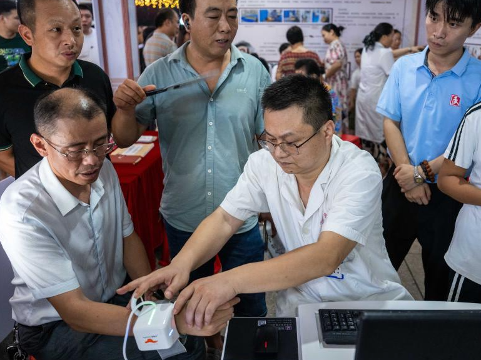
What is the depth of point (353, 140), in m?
3.646
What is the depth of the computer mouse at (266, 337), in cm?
99.4
